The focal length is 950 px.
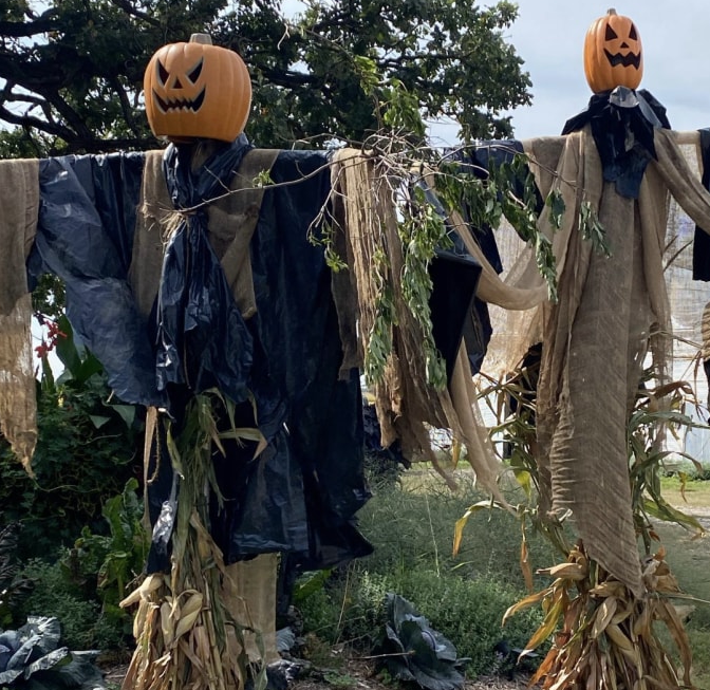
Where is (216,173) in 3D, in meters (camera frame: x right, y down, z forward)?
(-0.42, -0.52, 2.90)

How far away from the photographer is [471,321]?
117 inches

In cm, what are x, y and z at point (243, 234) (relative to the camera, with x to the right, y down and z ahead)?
(-34, -34, 290)

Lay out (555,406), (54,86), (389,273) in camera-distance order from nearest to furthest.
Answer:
(389,273)
(555,406)
(54,86)

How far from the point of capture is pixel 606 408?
2991 millimetres

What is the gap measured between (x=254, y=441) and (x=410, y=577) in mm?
2288

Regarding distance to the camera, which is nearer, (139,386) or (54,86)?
(139,386)

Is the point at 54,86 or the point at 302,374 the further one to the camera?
the point at 54,86

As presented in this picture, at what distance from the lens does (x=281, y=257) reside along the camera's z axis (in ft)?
9.64

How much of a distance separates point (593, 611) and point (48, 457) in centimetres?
287

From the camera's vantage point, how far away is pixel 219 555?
119 inches

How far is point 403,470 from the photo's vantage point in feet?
22.7

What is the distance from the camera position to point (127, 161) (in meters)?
3.02

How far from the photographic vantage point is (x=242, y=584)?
318 cm

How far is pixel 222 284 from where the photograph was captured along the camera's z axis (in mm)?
2852

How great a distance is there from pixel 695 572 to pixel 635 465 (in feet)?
10.9

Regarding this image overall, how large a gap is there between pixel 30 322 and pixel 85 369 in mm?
2274

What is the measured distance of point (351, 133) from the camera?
23.8 feet

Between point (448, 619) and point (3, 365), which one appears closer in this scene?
point (3, 365)

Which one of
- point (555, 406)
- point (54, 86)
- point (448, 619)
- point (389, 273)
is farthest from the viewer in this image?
point (54, 86)

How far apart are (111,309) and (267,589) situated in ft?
3.57

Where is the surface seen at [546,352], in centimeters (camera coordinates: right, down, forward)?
(63, 2, 313)

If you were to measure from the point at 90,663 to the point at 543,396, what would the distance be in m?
2.12
